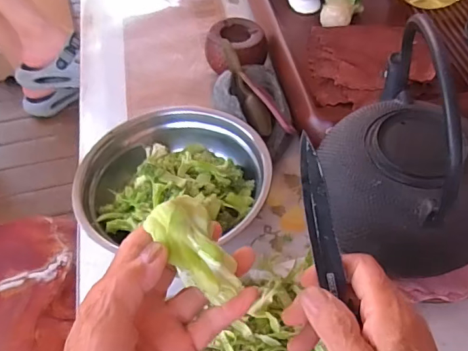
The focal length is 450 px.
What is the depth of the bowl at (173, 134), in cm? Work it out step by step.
Edge pixels: (73, 180), (272, 180)
Physical size ≈ 21.4 cm
Apparent size = 272 − 73 = 199 px
Depth = focal length × physical size / apparent size = 450 × 21.4 / 199 = 48.4 cm
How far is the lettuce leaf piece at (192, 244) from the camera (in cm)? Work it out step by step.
Edge pixels: (163, 202), (233, 297)
Physical size ≈ 6.9 cm
Apparent size = √((233 − 163)² + (297 − 202)²) = 118 px
Depth = focal length × physical size / apparent size = 450 × 6.9 / 118 = 26.3 cm
